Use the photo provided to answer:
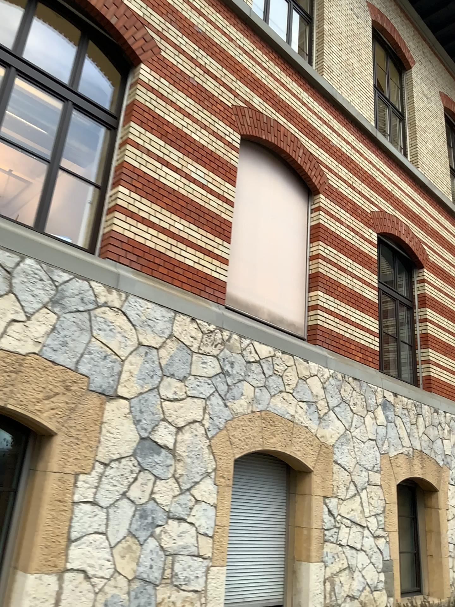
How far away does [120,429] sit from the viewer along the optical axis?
4.27 meters

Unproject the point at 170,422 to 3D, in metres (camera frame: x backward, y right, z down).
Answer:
(-4.65, -0.52, 1.15)

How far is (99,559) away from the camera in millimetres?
3889

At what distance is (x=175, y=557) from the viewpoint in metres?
4.38

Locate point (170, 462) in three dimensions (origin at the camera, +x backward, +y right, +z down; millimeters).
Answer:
(-4555, -506, 1494)

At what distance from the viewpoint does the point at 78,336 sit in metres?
4.18

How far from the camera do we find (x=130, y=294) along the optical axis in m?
4.64

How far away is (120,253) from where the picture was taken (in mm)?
4961

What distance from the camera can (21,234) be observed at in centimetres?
411

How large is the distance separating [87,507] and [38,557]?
48 cm

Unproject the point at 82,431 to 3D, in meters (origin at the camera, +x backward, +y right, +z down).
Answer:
(-4.03, -1.15, 1.08)

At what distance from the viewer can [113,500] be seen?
4.10 m

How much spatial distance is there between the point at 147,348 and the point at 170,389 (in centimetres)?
45

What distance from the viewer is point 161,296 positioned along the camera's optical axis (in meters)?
4.91
